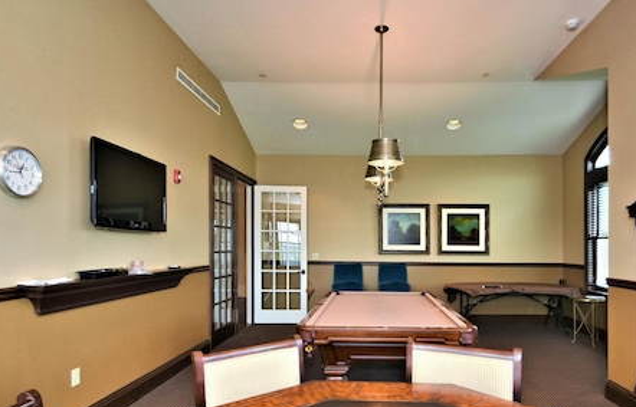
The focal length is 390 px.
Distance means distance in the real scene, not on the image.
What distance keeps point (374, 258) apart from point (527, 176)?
2.97 m

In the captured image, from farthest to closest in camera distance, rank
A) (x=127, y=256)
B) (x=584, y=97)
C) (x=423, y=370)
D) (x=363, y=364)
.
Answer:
(x=584, y=97) > (x=363, y=364) > (x=127, y=256) > (x=423, y=370)

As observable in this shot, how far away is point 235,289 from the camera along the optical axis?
19.0 ft

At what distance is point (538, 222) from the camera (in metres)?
6.33

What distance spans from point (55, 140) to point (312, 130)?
12.8 ft

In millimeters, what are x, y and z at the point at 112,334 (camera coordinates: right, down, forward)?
(-1533, 1009, 3115)

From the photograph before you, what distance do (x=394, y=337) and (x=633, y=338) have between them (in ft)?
6.41

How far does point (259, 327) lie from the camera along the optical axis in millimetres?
6096

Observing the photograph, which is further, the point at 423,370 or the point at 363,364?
the point at 363,364

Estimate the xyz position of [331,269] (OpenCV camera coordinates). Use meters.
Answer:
(0.27, 1.15, 6.66)

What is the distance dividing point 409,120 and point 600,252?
3.33 m

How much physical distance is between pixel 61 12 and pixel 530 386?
4574 millimetres

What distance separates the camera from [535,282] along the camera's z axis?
20.3 feet

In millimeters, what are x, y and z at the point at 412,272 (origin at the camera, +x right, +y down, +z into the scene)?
(1639, 1192, 6506)

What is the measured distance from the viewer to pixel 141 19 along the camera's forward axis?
12.0 feet

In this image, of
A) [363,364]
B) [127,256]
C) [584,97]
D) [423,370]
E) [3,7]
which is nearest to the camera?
[423,370]

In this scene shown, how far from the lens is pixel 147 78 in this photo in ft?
12.3

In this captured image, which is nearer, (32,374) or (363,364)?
(32,374)

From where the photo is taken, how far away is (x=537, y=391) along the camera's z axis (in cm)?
312

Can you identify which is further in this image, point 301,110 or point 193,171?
point 301,110

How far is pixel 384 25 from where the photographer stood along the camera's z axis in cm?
370

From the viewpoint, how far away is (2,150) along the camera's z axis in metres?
2.37

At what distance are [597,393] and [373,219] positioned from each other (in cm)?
415
